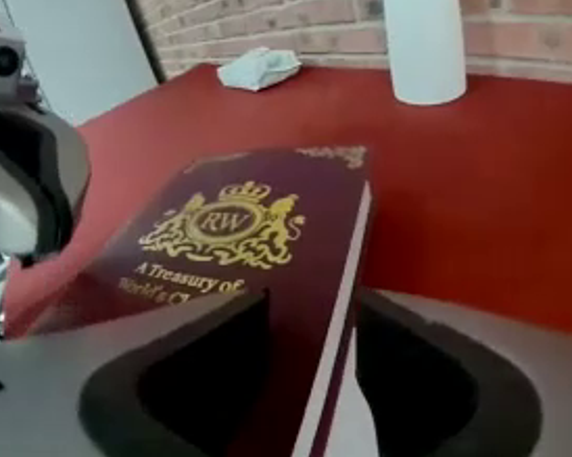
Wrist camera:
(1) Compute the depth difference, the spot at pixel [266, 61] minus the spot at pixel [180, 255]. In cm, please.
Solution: 37.4 cm.
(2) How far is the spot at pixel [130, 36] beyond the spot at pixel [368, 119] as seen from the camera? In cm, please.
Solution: 81.1 cm.
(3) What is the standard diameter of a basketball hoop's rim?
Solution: The rim of a standard basketball hoop has an inside diameter of 18 inches, or about 46 centimetres.
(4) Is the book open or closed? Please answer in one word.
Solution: Closed
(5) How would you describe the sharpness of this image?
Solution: The image is somewhat soft and blurry, although the larger lettering remains legible.
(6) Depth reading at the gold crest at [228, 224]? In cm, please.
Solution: 15.8 cm.
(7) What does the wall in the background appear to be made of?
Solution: The wall appears to be made of bricks.
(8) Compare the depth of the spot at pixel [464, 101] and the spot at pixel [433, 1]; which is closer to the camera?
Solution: The spot at pixel [433, 1].
